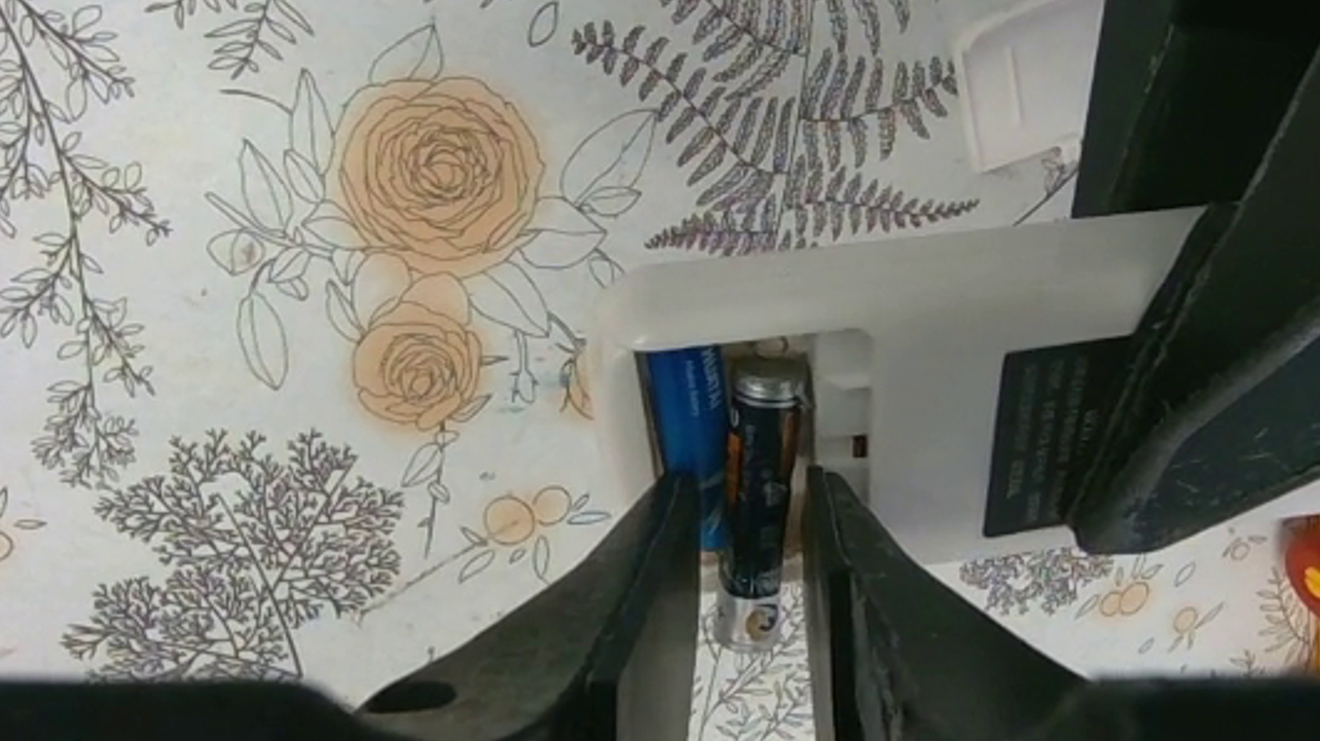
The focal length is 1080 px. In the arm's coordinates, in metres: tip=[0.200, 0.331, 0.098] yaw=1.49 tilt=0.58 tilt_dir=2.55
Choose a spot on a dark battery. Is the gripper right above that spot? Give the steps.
Dark battery: at (769, 384)
Spot straight below the gripper: (747, 492)
Gap right in the image: about 0.000 m
Gap up in the image: about 0.021 m
Image right, in the arm's axes = (cos(yaw), sin(yaw)) = (cos(1.49), sin(1.49)) = (0.081, 0.997)
Image up, in the arm's axes = (-sin(yaw), cos(yaw)) = (-0.997, 0.081)
Move = gap right * image right + gap up * image up = 0.000 * (0.081, 0.997) + 0.021 * (-0.997, 0.081) = (-0.021, 0.002) m
New position = tip + move = (0.200, 0.331) + (-0.021, 0.002) = (0.179, 0.333) m
Length of the move = sqrt((-0.021)^2 + 0.002^2) = 0.021 m
Lined up (within 0.02 m)? 0.021 >= 0.02, so no
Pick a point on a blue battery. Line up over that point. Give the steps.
Blue battery: at (687, 384)
Spot straight below the gripper: (747, 492)
Gap right in the image: about -0.010 m
Gap up in the image: about 0.021 m
Image right, in the arm's axes = (cos(yaw), sin(yaw)) = (cos(1.49), sin(1.49)) = (0.081, 0.997)
Image up, in the arm's axes = (-sin(yaw), cos(yaw)) = (-0.997, 0.081)
Move = gap right * image right + gap up * image up = -0.010 * (0.081, 0.997) + 0.021 * (-0.997, 0.081) = (-0.022, -0.008) m
New position = tip + move = (0.200, 0.331) + (-0.022, -0.008) = (0.178, 0.323) m
Length of the move = sqrt((-0.022)^2 + (-0.008)^2) = 0.023 m
Lined up before the move (within 0.02 m)? 0.023 >= 0.02, so no
